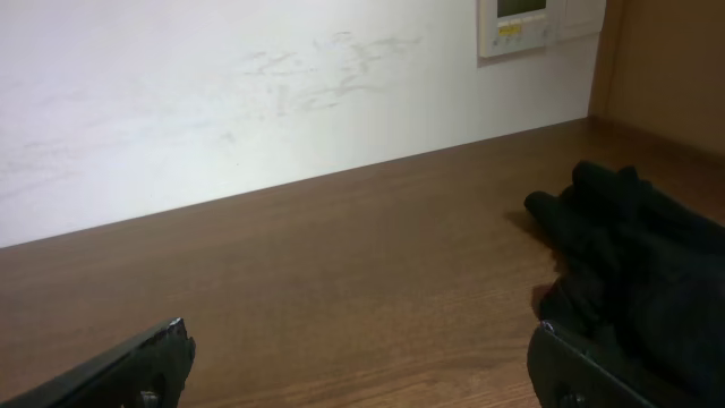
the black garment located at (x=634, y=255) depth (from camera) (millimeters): 292
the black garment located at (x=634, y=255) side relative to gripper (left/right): right
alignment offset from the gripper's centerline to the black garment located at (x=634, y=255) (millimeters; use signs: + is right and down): 220, 89
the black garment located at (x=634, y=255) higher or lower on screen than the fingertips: higher
